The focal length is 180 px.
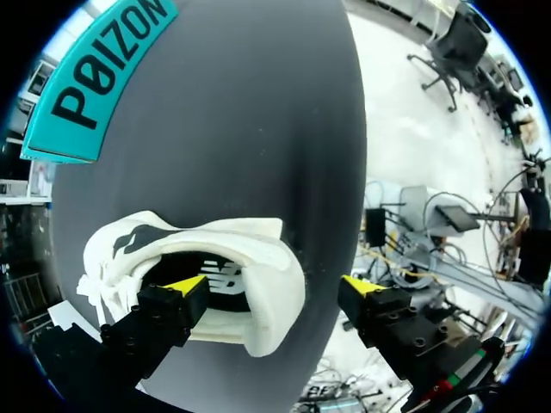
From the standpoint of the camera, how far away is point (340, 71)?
0.180 metres

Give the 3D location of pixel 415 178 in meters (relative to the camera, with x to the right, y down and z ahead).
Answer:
(0.920, -0.216, 0.932)

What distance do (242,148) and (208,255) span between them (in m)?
0.113

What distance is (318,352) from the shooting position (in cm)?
18.8

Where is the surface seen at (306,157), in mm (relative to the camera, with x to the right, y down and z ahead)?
(32, -55, 182)

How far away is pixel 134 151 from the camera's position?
7.19 inches

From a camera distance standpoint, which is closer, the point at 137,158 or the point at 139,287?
the point at 139,287

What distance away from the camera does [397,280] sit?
2.508 feet

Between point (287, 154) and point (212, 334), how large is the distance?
0.177 metres

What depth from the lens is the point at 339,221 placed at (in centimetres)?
18.3

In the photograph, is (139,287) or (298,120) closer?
(139,287)

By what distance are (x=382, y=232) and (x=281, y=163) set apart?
842 millimetres

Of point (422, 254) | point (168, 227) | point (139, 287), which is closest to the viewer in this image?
point (139, 287)

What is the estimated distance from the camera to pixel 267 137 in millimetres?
182

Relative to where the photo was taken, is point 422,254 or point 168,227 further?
point 422,254

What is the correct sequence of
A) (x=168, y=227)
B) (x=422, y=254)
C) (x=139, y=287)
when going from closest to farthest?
(x=139, y=287) < (x=168, y=227) < (x=422, y=254)

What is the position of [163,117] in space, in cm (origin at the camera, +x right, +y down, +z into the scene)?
(-14.8, -12.3, 18.1)

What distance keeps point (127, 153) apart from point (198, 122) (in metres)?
0.119

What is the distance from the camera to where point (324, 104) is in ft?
0.594

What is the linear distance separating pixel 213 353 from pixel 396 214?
94.7 centimetres

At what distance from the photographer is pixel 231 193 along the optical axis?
0.600 ft

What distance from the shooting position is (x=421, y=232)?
0.637 meters

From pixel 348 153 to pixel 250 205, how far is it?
12.0 cm
